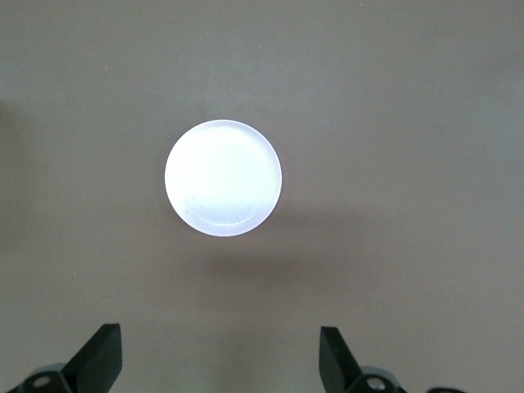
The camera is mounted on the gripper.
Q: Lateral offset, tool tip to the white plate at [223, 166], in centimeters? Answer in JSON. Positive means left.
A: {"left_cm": 2.2}
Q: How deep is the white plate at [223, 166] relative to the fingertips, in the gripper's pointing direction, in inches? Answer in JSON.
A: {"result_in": 15.4}
